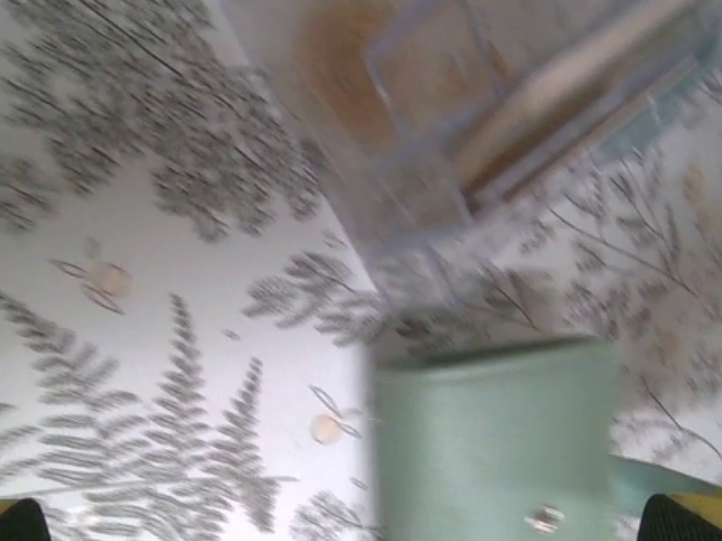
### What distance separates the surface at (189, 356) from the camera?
0.153m

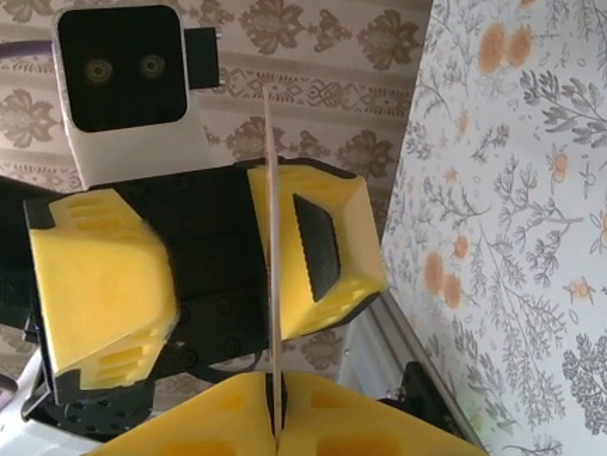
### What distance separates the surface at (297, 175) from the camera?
0.169m

